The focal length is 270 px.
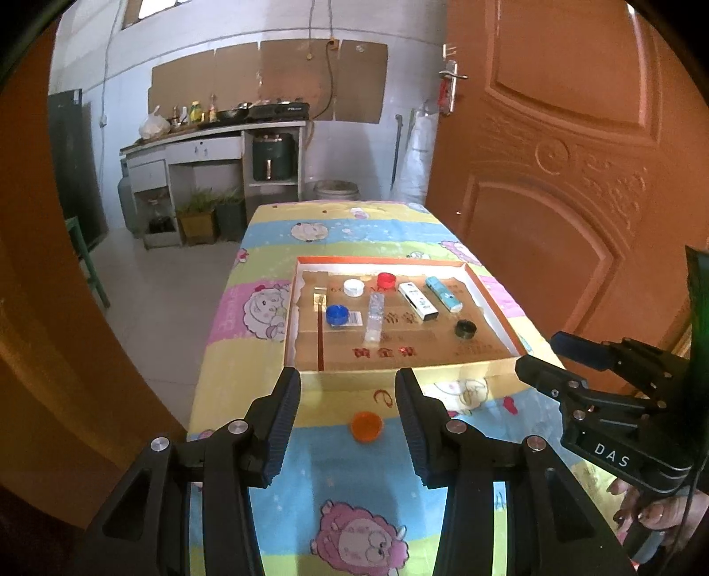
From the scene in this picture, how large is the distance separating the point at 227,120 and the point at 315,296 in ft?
4.721

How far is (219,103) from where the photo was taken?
1.404 meters

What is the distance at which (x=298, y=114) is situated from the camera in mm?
1168

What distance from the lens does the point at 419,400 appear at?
0.094 m

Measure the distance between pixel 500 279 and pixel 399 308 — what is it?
18.65 inches

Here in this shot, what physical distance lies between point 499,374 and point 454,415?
9.6 centimetres

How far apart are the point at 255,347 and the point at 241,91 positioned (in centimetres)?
198.8

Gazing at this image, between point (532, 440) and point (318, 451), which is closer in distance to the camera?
point (532, 440)

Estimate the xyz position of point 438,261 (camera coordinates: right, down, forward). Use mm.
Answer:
(154, -73, 461)

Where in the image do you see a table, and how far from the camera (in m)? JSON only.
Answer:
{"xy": [248, 355], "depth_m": 0.313}

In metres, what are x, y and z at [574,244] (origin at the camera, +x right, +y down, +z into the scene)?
(0.510, -0.134, 0.458)

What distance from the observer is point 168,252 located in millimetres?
1530

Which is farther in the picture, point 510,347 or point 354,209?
point 354,209

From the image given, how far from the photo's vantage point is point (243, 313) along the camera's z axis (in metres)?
0.372

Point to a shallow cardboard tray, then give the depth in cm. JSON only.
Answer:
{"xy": [393, 359], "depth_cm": 30.7}

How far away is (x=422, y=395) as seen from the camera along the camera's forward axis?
0.320 feet

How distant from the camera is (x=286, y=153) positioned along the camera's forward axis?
141.3 centimetres

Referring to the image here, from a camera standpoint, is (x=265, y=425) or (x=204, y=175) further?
(x=204, y=175)

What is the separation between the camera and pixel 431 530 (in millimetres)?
170
